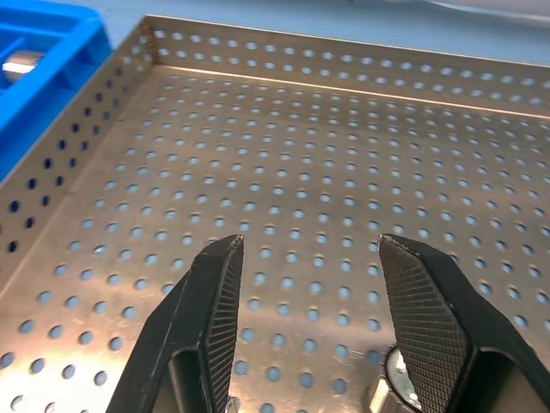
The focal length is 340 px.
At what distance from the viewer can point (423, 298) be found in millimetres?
74

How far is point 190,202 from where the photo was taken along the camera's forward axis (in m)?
0.242

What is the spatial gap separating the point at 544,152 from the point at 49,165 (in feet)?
1.301

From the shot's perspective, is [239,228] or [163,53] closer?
[239,228]

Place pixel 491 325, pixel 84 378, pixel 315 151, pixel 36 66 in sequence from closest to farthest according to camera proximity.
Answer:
pixel 491 325, pixel 84 378, pixel 36 66, pixel 315 151

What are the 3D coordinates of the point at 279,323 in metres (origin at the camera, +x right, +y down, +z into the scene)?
(0.006, 0.067, 0.193)

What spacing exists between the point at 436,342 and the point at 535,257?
219 millimetres

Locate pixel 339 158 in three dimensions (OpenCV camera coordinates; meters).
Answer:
(0.056, -0.037, 0.275)

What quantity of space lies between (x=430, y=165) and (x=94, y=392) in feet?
0.902

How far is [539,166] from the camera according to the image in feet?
0.938

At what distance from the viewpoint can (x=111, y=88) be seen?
0.906ft

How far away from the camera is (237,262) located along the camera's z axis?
0.090 meters

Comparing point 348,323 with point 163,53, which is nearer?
point 348,323

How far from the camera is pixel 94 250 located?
218mm

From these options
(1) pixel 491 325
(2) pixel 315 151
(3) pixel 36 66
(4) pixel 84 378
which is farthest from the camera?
(2) pixel 315 151

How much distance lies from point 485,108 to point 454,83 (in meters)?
0.046

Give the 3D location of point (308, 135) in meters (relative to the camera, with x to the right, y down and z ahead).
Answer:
(0.033, -0.059, 0.291)

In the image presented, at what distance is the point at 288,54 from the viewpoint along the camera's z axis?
1.032ft

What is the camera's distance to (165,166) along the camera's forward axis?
0.261 meters

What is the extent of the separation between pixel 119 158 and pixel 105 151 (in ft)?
0.049

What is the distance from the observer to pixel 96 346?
0.183 meters

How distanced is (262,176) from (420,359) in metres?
0.196

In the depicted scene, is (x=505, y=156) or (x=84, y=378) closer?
(x=84, y=378)
